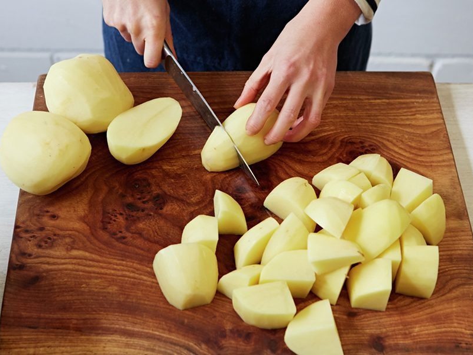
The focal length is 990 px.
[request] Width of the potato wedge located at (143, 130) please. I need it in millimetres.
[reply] 51 millimetres
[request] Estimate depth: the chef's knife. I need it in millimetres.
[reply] 1025 millimetres
